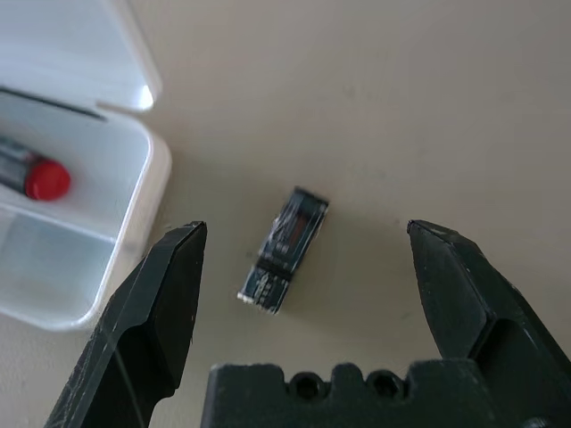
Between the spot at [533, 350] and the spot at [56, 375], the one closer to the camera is the spot at [533, 350].
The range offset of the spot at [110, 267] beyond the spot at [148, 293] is 5.5 cm.
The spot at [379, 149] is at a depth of 15.0 cm.
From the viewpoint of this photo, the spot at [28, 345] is 15.0 cm away.
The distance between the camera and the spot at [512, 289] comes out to 8.3 cm.
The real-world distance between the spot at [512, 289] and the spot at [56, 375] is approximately 17.0 cm.
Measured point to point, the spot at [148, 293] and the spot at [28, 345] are 11.0 cm apart.
